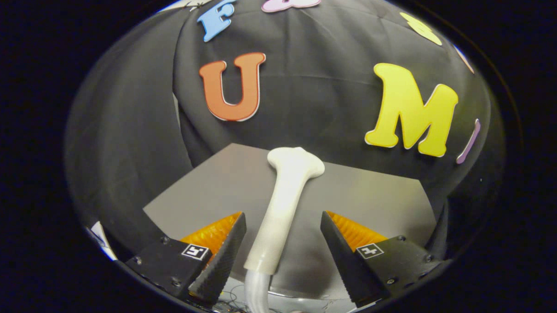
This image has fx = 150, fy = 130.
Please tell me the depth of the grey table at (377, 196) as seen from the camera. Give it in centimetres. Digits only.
16.9
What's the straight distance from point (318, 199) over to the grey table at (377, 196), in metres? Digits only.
0.091
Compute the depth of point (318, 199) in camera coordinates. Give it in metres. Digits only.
0.176
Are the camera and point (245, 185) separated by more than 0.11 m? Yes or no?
Yes
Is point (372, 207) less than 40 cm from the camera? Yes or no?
Yes
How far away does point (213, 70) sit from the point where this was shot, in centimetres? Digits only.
39.9
